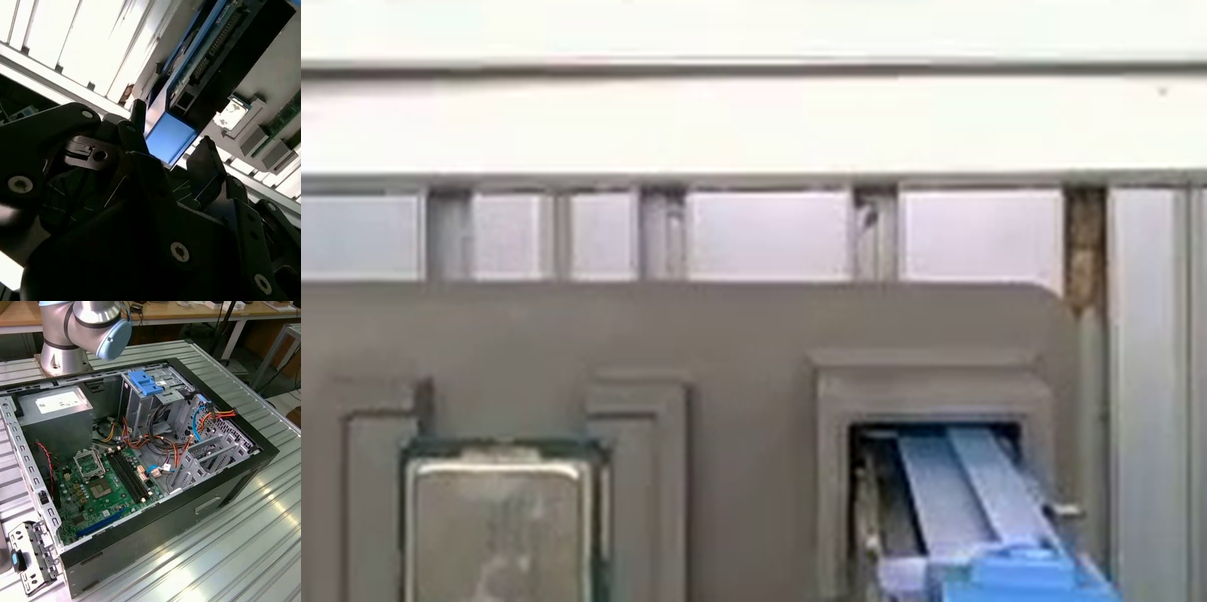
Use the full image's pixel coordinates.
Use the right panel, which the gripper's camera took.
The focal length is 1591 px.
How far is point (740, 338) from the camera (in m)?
0.29
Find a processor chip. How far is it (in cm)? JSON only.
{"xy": [499, 547], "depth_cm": 27.5}
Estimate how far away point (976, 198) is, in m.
0.30
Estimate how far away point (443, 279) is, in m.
0.29
